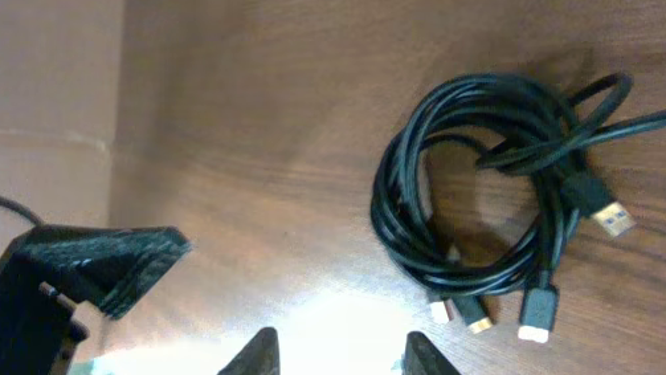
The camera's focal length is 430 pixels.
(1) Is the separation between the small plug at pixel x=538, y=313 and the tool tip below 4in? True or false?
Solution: false
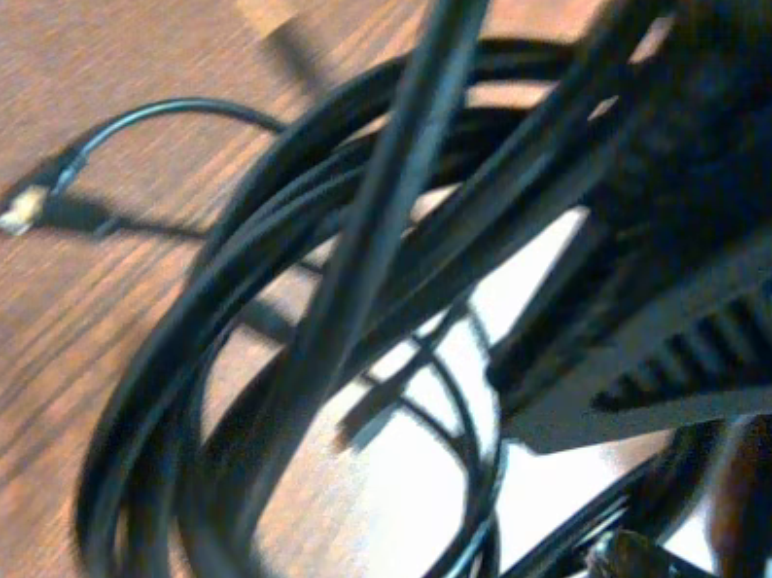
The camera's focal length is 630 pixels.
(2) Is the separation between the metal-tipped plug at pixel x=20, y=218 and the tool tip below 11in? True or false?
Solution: true
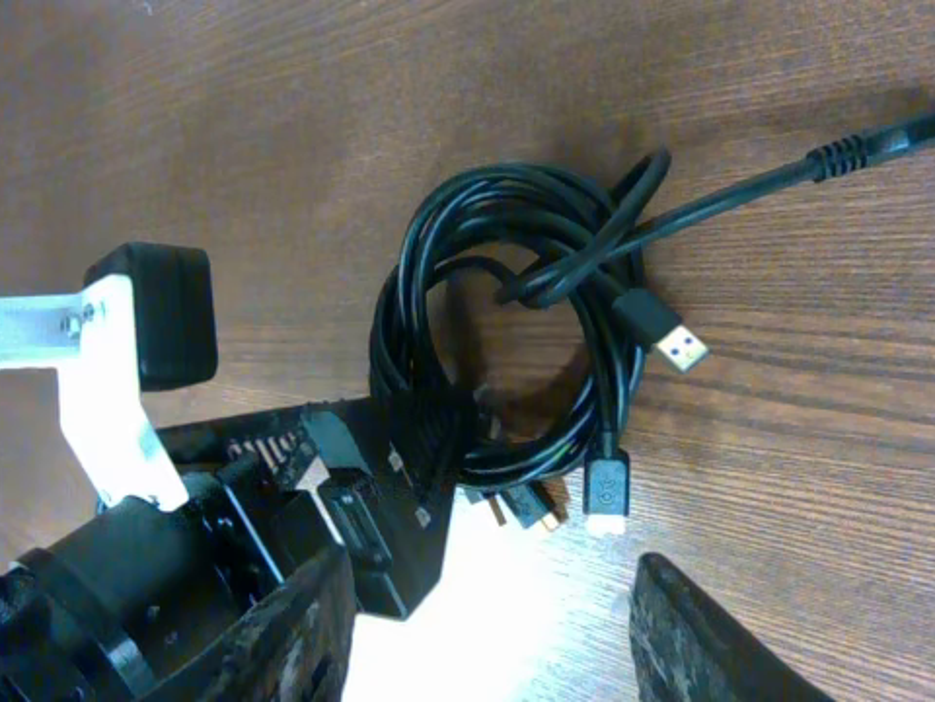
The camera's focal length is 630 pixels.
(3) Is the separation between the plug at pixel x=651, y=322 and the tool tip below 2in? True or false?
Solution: false
